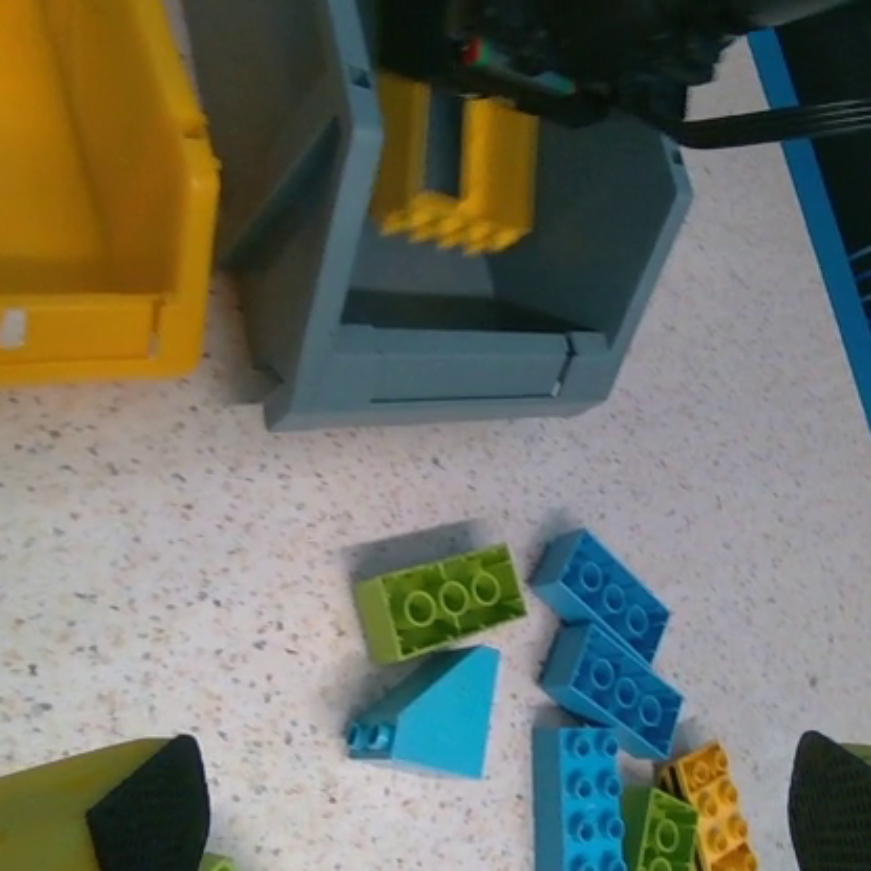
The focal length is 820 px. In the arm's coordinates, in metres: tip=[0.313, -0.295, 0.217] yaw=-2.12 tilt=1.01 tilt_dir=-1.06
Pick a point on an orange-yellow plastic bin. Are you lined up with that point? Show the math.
Orange-yellow plastic bin: pixel (7, 338)
Spot straight below the gripper: (86, 782)
Gap right in the image: about -0.049 m
Gap up in the image: about 0.117 m
Image right, in the arm's axes = (cos(yaw), sin(yaw)) = (cos(-2.12), sin(-2.12)) = (-0.522, -0.853)
Image up, in the arm's axes = (-sin(yaw), cos(yaw)) = (0.853, -0.522)
Move = gap right * image right + gap up * image up = -0.049 * (-0.522, -0.853) + 0.117 * (0.853, -0.522) = (0.125, -0.019) m
Goal = tip + move = (0.313, -0.295) + (0.125, -0.019) = (0.438, -0.314) m
Length of the move = sqrt(0.125^2 + (-0.019)^2) = 0.126 m
Lined up (within 0.02 m)? 0.126 >= 0.02, so no
